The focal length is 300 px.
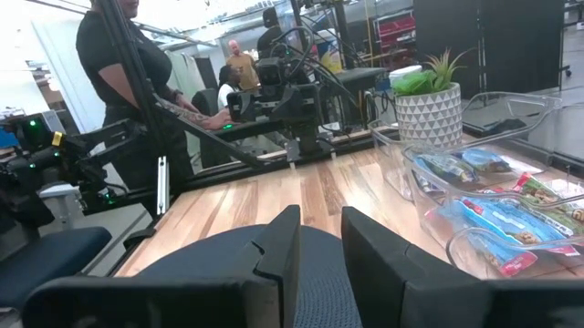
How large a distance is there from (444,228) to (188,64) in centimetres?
479.4

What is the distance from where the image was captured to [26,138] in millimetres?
671

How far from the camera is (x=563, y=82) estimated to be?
12.555 feet

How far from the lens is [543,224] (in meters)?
0.310

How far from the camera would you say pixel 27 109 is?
11.600ft

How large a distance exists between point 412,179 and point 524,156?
8.56 inches

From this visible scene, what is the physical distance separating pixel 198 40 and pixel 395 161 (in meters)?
4.638

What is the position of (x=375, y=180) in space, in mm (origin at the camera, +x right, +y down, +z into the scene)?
(162, 28, 574)

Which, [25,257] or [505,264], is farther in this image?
[25,257]

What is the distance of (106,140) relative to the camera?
0.810 meters

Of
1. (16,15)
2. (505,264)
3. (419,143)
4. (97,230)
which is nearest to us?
(505,264)

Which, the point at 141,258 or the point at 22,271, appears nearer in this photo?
the point at 141,258

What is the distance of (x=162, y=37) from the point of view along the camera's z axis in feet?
14.515

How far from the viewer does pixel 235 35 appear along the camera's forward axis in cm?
442.8

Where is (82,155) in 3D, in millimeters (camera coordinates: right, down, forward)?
(-537, -29, 754)

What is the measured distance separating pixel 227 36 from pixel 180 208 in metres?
4.326

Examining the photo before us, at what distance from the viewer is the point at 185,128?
0.728m

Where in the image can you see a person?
[99,50]
